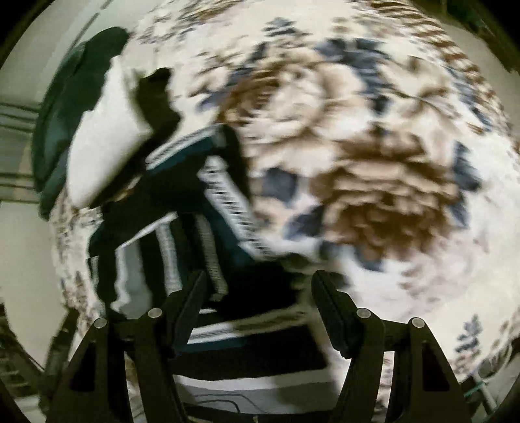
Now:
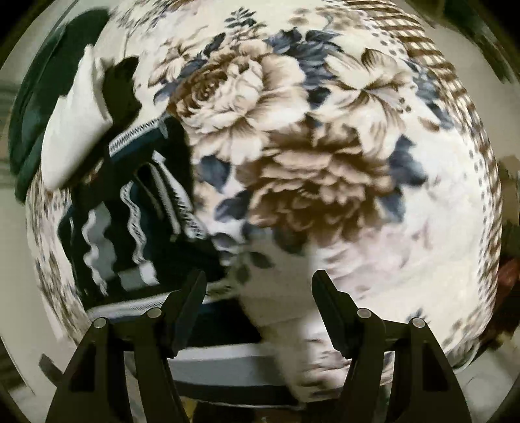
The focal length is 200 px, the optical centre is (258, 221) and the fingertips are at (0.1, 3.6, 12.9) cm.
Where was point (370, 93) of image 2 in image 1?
[423, 100]
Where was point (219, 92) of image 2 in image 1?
[274, 100]
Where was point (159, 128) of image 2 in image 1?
[211, 137]
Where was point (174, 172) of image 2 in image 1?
[231, 186]
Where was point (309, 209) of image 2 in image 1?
[386, 222]
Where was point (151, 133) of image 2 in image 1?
[200, 144]
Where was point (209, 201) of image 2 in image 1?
[277, 218]
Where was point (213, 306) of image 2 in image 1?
[281, 334]
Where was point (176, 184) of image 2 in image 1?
[236, 199]
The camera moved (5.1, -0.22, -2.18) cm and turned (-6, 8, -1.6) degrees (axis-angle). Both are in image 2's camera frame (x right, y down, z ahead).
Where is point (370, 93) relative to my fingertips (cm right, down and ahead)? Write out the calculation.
Same point in image 1: (423, 100)
Lens distortion: too large to triangulate
Depth ≈ 18.0 cm
Right of the camera ≈ 13.8 cm
Down from the camera ≈ -15.6 cm
Offset = (right, down, depth) - fingertips = (13.8, -15.6, 18.0) - (0.1, 3.6, 12.9) = (13.7, -19.2, 5.1) cm
Between the fingers? no
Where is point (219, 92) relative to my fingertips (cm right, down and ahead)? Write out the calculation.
Same point in image 1: (274, 100)
Lens distortion: too large to triangulate
Depth ≈ 23.7 cm
Right of the camera ≈ -5.5 cm
Down from the camera ≈ -18.2 cm
Offset = (right, down, depth) - fingertips = (-5.5, -18.2, 23.7) - (0.1, 3.6, 12.9) = (-5.6, -21.8, 10.8) cm
Between the fingers? no
